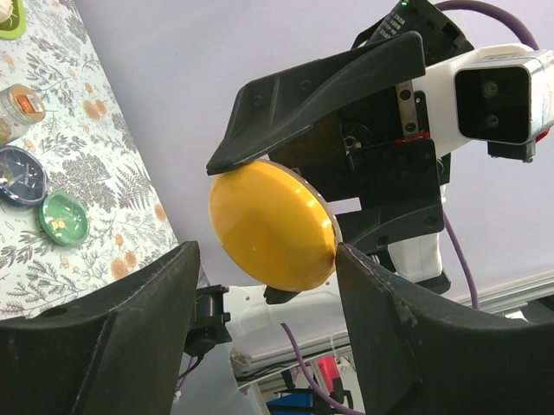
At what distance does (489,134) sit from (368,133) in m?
0.068

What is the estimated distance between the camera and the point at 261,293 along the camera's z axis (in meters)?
0.502

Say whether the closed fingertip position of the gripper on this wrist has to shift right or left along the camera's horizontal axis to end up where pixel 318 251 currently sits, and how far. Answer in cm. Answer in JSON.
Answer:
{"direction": "right", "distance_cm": 2.2}

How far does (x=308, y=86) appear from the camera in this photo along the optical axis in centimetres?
18.9

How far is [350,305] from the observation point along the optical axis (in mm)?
121

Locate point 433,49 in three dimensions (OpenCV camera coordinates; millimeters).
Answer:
(116, -115, 239)

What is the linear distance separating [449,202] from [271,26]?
533 mm

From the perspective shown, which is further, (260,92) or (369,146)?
(369,146)

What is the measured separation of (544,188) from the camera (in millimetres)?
702

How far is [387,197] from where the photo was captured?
22.2 cm

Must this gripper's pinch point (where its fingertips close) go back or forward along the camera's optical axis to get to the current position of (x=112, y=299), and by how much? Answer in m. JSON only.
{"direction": "back", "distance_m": 0.065}

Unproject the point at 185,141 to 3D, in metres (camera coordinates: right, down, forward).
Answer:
(-0.191, -0.157, 0.767)

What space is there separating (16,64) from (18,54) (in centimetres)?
2.2

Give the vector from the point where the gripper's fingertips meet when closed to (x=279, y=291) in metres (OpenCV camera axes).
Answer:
(0.006, 0.024, 0.028)

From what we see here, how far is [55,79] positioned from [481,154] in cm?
81.2

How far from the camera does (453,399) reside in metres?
0.058

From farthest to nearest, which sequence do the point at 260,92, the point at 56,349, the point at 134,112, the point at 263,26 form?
the point at 134,112 > the point at 263,26 > the point at 260,92 > the point at 56,349

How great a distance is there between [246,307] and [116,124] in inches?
18.34

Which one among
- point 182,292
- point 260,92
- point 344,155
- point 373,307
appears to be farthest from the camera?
point 344,155

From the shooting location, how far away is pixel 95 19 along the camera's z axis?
2.400 ft

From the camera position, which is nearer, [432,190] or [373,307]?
[373,307]

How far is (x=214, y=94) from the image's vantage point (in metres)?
0.744

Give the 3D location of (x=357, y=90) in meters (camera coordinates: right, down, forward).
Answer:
(0.044, -0.061, 0.171)

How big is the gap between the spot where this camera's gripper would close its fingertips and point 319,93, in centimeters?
8.0

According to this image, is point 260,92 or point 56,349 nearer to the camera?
point 56,349

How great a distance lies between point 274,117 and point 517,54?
131mm

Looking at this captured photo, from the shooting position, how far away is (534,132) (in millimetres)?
173
